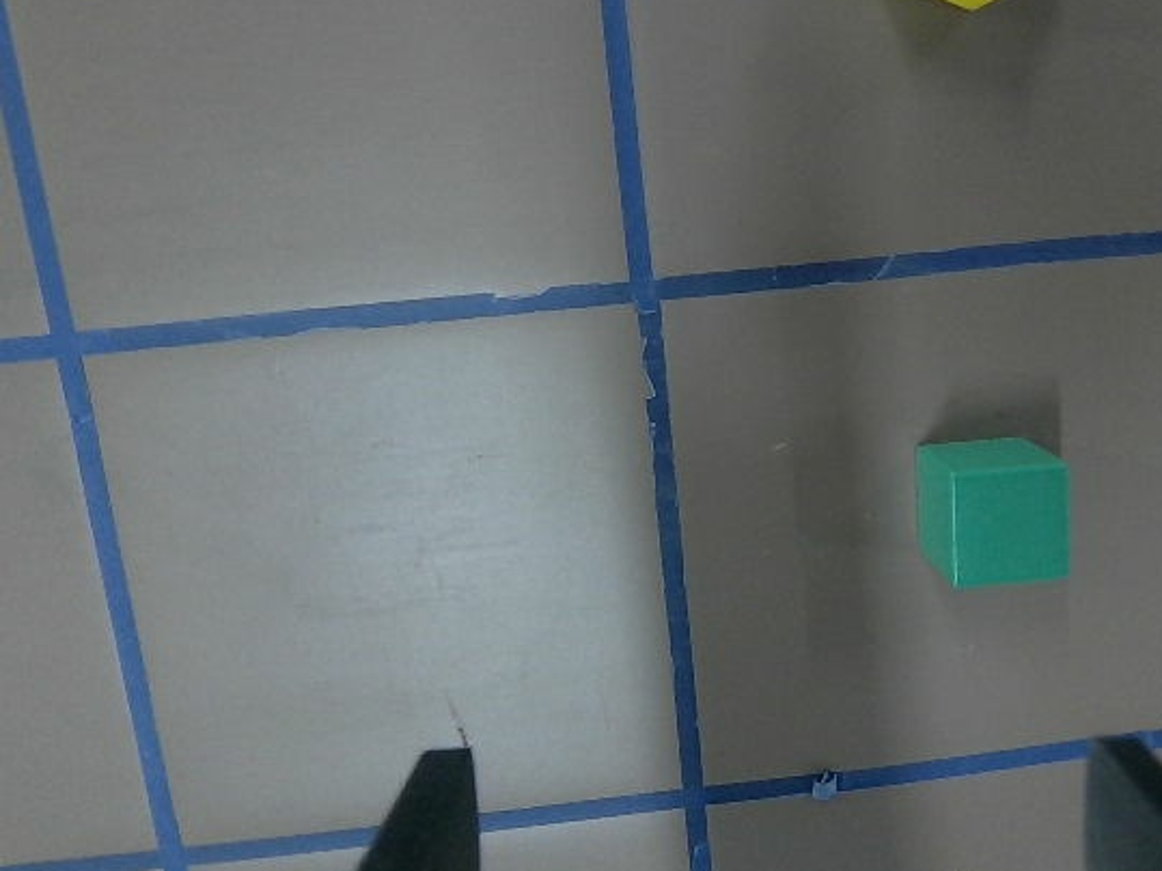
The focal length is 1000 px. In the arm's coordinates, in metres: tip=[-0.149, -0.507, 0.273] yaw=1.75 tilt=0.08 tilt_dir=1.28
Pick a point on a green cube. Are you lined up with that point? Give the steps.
Green cube: pixel (992, 509)
Going straight down, the gripper lands at: (681, 444)
Error right in the image ≈ 0.121 m
Error up in the image ≈ -0.022 m
Image right, in the arm's axes = (cos(yaw), sin(yaw)) = (cos(1.75), sin(1.75)) = (-0.178, 0.984)
Image up, in the arm's axes = (-sin(yaw), cos(yaw)) = (-0.984, -0.178)
Move = error right × image right + error up × image up = 0.121 × (-0.178, 0.984) + (-0.022) × (-0.984, -0.178) = (0.000, 0.123) m
Goal = tip + move = (-0.149, -0.507) + (0.000, 0.123) = (-0.149, -0.384) m
Distance to move = √(0.000² + 0.123²) = 0.123 m
Lined up (within 0.02 m)? 0.123 ≥ 0.02, so no
